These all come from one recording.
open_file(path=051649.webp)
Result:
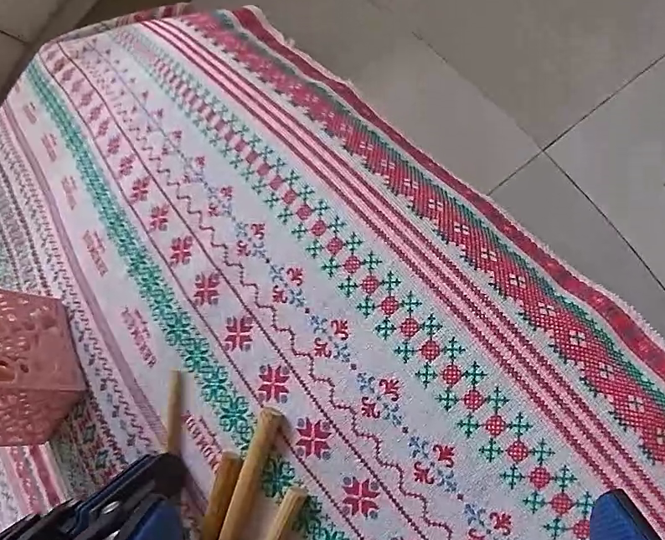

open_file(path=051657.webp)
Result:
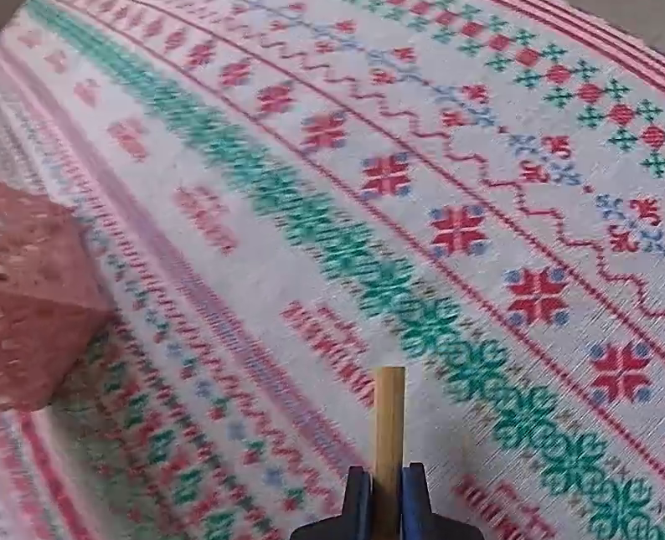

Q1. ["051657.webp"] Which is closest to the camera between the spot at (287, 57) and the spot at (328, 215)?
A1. the spot at (328, 215)

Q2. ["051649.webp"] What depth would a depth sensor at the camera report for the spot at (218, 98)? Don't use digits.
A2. twenty-six centimetres

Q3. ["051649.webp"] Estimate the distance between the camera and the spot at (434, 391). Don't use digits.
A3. seventeen centimetres

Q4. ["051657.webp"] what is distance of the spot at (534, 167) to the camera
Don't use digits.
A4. thirteen centimetres

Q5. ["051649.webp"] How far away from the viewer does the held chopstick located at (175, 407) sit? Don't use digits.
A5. twenty-three centimetres

